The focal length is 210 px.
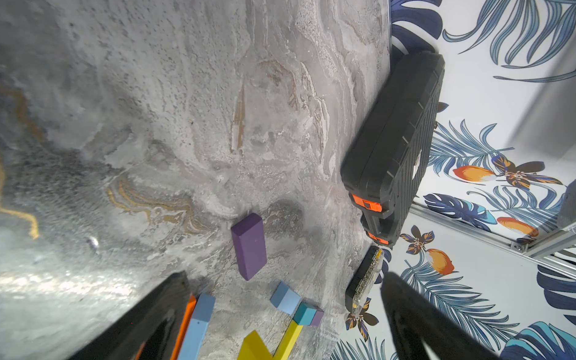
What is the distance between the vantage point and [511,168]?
49.4 centimetres

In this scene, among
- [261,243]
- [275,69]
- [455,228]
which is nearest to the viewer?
[275,69]

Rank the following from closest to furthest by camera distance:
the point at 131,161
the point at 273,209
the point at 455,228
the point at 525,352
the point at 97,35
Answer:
1. the point at 97,35
2. the point at 131,161
3. the point at 273,209
4. the point at 525,352
5. the point at 455,228

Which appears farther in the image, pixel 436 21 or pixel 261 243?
pixel 436 21

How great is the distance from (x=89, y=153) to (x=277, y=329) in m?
0.345

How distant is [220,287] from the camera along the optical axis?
209mm

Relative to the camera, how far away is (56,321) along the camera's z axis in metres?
0.116

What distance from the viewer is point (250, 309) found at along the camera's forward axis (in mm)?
263

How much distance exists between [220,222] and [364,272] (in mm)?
604

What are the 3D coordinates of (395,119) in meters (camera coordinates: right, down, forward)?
(0.172, -0.092, 0.327)

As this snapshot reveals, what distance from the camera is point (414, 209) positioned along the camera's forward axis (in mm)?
889

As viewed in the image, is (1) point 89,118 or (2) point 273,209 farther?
(2) point 273,209

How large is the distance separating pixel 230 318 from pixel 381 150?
0.951ft

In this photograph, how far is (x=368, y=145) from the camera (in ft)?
1.060

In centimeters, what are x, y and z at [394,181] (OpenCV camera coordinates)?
(15.6, 0.2, 30.6)

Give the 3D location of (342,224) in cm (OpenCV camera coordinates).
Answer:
(11.3, 8.6, 43.4)

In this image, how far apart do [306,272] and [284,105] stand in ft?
0.902

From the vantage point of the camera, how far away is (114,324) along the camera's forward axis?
6.6 cm

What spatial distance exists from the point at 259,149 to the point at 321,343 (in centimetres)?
60.3

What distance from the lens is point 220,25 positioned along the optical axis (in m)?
0.131

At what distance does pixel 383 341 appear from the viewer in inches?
29.66

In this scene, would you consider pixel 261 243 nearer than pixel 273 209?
Yes
